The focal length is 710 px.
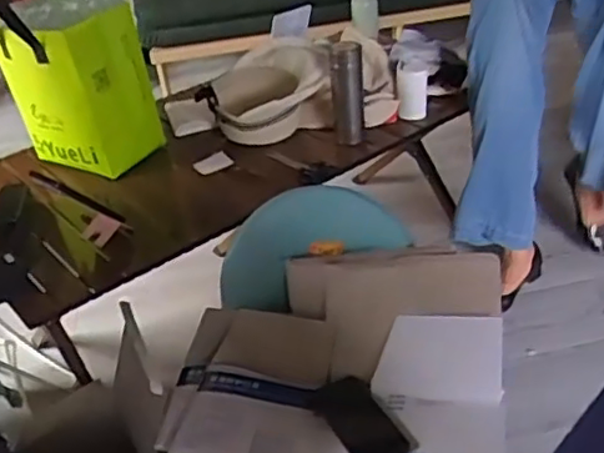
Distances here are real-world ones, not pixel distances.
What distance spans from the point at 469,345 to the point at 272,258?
0.325 meters

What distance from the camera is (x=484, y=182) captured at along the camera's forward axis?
1.597m

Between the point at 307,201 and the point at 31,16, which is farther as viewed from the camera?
the point at 31,16

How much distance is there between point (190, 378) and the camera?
111.7cm

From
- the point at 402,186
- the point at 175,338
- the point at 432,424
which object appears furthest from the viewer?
the point at 402,186

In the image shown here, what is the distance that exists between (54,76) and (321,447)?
84.9 cm

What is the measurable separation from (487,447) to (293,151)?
0.770 metres

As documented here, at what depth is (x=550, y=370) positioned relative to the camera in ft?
4.986

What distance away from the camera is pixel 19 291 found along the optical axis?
3.763ft

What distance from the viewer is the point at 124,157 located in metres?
1.497

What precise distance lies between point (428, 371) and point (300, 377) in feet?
0.642

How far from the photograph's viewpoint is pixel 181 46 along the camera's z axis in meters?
2.859

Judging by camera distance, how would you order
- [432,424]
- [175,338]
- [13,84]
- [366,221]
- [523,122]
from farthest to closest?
[175,338]
[523,122]
[13,84]
[366,221]
[432,424]

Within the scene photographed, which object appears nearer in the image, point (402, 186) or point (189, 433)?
point (189, 433)

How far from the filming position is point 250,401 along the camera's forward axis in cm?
104.6

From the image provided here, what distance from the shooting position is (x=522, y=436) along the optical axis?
54.48 inches

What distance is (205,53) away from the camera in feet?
9.389

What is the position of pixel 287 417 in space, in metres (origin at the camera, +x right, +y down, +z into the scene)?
(-0.021, 0.279, 1.023)

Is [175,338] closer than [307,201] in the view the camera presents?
No

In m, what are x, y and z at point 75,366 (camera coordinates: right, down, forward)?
(-0.461, 0.286, 1.440)

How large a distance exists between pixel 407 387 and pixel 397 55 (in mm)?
881

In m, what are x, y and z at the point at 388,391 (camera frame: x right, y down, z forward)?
(0.129, 0.245, 1.045)

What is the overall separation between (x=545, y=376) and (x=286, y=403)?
70.9 centimetres
